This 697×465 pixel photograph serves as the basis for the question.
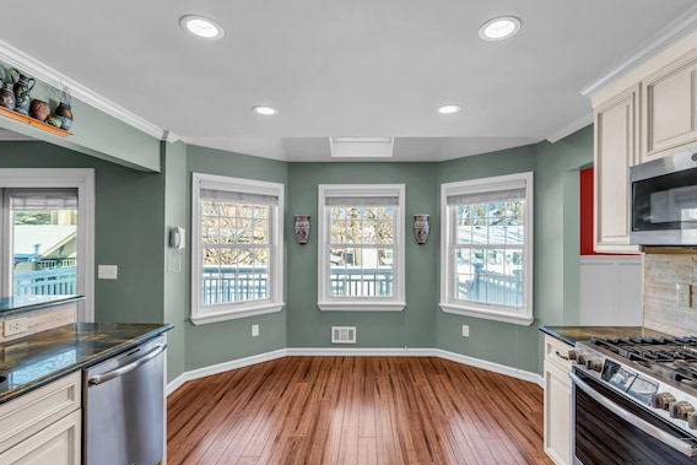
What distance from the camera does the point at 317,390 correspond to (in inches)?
136

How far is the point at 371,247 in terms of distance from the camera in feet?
14.9

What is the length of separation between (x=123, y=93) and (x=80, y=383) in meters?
1.82

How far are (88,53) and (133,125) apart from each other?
110 cm

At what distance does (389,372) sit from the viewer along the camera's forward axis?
3932 mm

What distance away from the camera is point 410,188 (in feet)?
14.7

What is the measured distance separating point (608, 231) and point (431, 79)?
1.37m

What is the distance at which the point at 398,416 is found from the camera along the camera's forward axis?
293 centimetres

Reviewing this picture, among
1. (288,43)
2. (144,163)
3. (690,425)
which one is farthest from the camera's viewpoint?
(144,163)

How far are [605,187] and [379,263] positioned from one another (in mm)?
2776

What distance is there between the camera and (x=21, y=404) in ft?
4.52

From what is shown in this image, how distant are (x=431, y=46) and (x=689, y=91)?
1.16 metres

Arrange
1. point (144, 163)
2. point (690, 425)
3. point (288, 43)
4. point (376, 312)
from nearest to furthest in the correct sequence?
point (690, 425) → point (288, 43) → point (144, 163) → point (376, 312)

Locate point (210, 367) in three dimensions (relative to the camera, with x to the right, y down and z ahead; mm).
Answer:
(-1480, 1456, 3916)

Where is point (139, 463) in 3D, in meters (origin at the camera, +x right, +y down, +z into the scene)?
(-1.16, 1.28, 2.01)

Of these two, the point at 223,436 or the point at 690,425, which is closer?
the point at 690,425

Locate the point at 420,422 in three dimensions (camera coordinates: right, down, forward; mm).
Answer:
(573, 1514, 2824)

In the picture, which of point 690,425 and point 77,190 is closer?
point 690,425

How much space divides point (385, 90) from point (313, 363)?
3.17 meters

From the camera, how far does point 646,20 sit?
62.1 inches

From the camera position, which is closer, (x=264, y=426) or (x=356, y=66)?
(x=356, y=66)

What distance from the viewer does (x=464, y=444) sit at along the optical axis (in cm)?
250

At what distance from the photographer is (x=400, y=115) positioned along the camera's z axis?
2.79m
